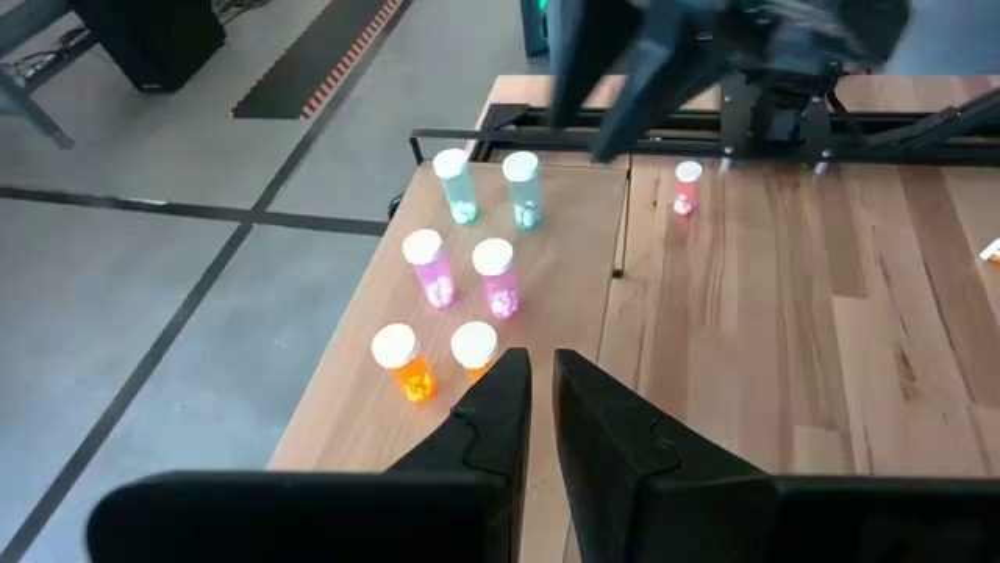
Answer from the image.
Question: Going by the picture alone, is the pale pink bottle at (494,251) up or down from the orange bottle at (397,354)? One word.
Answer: up

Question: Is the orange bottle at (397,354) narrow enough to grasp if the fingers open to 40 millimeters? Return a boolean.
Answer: true

